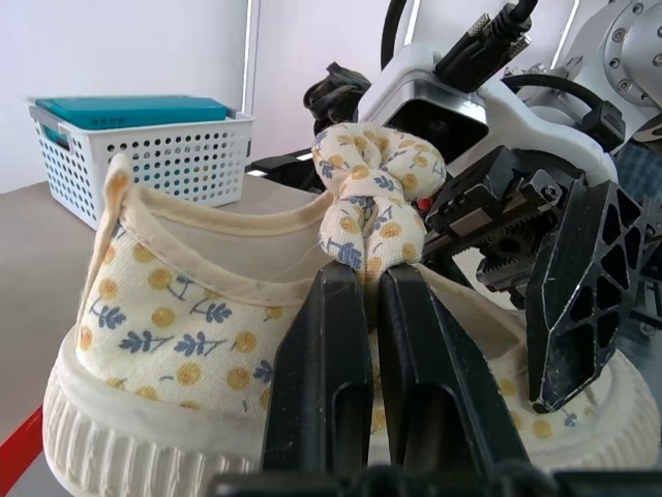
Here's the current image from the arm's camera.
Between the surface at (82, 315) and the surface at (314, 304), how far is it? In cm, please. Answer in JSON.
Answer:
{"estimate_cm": 6.4}
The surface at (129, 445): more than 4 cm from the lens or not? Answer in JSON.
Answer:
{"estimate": true}
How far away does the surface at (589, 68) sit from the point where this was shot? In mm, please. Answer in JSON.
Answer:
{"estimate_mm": 193}
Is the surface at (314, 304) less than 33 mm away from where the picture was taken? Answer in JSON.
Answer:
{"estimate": false}
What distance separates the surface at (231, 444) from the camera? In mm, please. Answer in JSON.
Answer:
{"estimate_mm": 90}
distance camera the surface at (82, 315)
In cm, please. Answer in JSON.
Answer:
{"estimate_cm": 10.0}
